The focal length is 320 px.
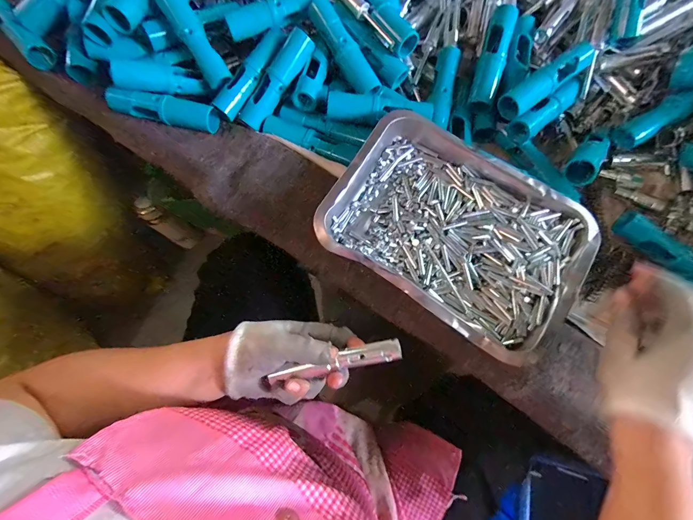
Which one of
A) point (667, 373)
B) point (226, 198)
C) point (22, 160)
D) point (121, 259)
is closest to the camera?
point (667, 373)

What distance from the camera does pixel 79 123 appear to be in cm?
54.5

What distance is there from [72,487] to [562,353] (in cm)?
40.3

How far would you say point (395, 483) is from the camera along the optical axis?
42.8 centimetres

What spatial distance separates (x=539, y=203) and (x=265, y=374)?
0.333 m

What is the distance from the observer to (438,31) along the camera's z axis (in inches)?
16.12

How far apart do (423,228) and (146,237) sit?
2.451 feet

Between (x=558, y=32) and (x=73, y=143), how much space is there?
75.6cm

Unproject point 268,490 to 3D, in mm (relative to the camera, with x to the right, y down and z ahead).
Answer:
(-57, 170, 234)

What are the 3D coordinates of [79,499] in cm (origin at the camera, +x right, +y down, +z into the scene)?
(-15.2, 13.7, 18.2)

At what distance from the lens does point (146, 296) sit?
898 millimetres

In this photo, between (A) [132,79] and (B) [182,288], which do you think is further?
(B) [182,288]

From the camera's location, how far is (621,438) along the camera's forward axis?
23.7 cm

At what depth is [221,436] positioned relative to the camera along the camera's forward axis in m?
0.260

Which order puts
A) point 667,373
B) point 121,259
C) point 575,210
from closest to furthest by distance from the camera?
point 667,373
point 575,210
point 121,259

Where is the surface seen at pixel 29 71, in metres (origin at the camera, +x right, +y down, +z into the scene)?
(-0.432, -0.257, 0.434)

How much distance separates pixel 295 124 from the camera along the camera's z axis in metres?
0.377

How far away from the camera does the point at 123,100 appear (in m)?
0.361

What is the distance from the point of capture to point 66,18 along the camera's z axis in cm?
38.0

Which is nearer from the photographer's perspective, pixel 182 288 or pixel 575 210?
pixel 575 210

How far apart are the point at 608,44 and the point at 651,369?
0.378 meters

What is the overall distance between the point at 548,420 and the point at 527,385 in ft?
0.148

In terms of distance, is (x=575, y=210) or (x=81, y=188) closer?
(x=575, y=210)
